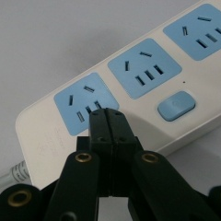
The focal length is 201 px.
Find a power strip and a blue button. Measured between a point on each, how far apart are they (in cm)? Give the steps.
Power strip: at (166, 88), depth ≈ 11.0 cm
Blue button: at (176, 105), depth ≈ 10.3 cm
Offset in the image plane ≈ 1.0 cm
Depth offset = 11.0 − 10.3 = 0.7 cm
Total distance = √(offset in the image plane² + depth offset²) = √(1.0² + 0.7²) = 1.2 cm
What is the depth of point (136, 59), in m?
0.124
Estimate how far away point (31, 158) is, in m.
0.120
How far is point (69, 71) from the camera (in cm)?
17.8
